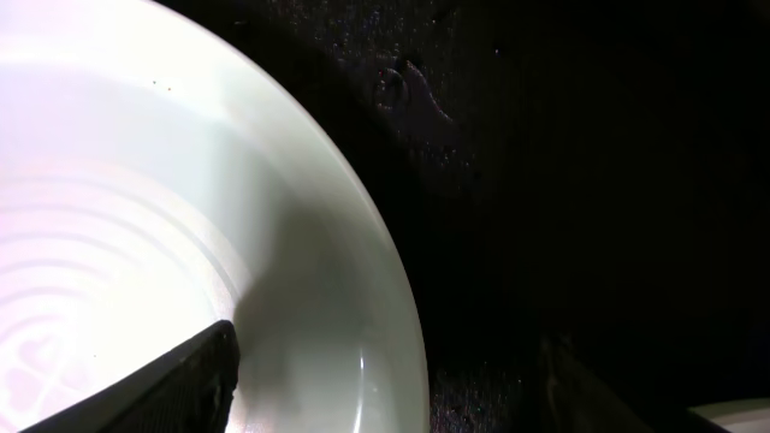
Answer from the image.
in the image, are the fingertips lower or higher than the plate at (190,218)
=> Lower.
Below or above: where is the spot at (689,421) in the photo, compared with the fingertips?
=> Below.
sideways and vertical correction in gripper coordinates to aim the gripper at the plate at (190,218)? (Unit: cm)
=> Left 5 centimetres, then up 3 centimetres.
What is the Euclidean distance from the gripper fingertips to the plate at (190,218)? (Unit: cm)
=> 6 centimetres.
